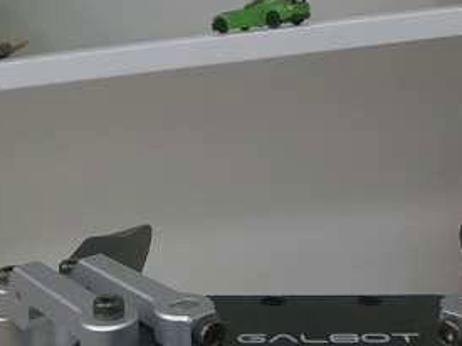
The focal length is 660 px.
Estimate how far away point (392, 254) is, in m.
0.716
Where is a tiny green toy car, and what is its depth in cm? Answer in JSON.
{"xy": [267, 10], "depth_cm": 50.3}
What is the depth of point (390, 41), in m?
0.454
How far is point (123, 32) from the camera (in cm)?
68.2
